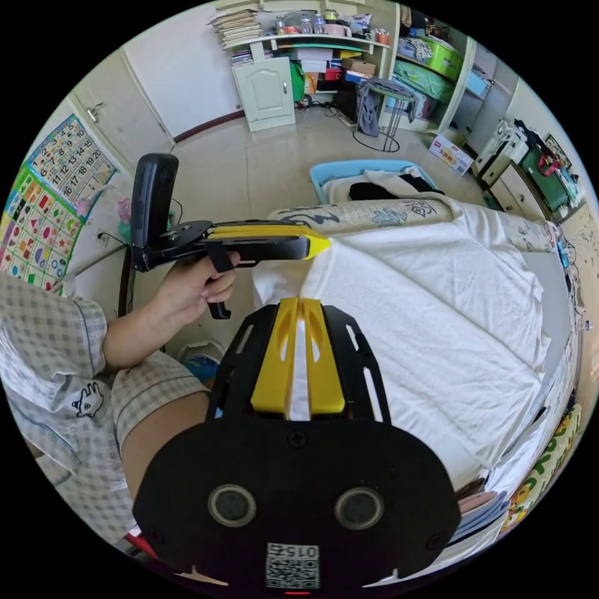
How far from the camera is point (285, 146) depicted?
1.28 meters

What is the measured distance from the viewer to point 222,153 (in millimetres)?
1351
